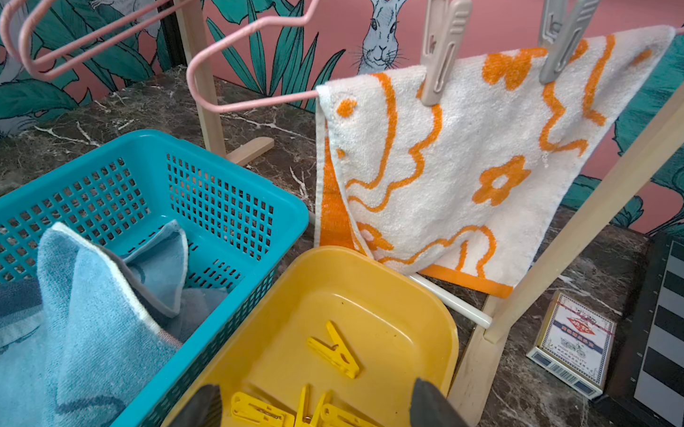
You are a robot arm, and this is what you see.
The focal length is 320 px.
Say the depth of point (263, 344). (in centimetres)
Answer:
30 centimetres or so.
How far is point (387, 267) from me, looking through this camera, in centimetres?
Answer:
32 centimetres or so.
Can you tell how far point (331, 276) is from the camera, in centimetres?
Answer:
About 35 centimetres from the camera.
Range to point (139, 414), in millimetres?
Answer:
It's 173 millimetres away.
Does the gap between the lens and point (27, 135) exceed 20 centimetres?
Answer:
yes
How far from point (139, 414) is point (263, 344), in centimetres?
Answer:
I get 13 centimetres.
